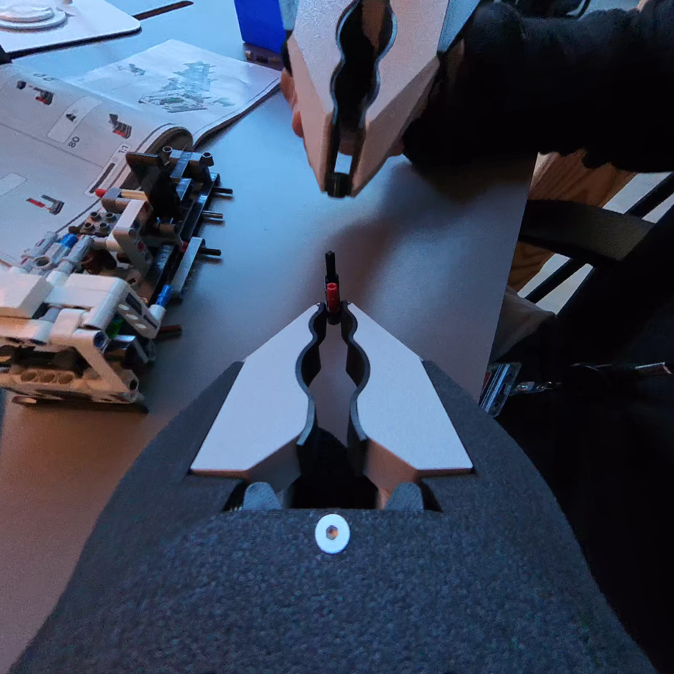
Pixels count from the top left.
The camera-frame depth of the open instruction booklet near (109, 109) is 244 millimetres.
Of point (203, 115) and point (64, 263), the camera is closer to point (64, 263).
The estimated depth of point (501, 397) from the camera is 278 millimetres.
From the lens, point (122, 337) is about 119 millimetres away.
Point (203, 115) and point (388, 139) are 285 millimetres apart.
